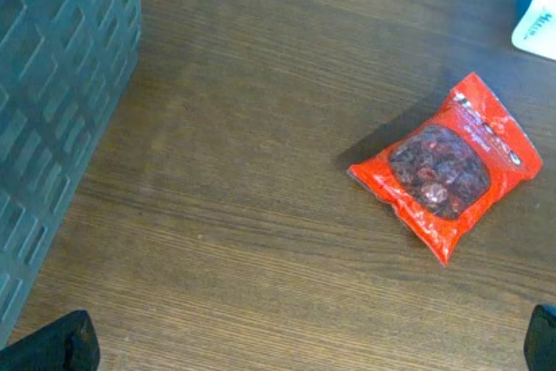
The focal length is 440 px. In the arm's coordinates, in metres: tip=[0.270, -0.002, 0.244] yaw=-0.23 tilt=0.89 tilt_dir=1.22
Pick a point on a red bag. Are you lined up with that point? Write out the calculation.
Red bag: at (458, 163)
Going straight down, the gripper lands at: (261, 363)
Error right in the image ~ 0.162 m
Error up in the image ~ 0.164 m
Image right, in the arm's axes = (cos(yaw), sin(yaw)) = (cos(-0.23), sin(-0.23)) = (0.974, -0.228)
Image up, in the arm's axes = (-sin(yaw), cos(yaw)) = (0.228, 0.974)
Move = error right * image right + error up * image up = 0.162 * (0.974, -0.228) + 0.164 * (0.228, 0.974) = (0.195, 0.123) m
Target = tip + move = (0.270, -0.002) + (0.195, 0.123) = (0.465, 0.121) m
Length of the move = sqrt(0.195**2 + 0.123**2) = 0.231 m
Lined up (within 0.02 m)? 0.231 >= 0.02, so no
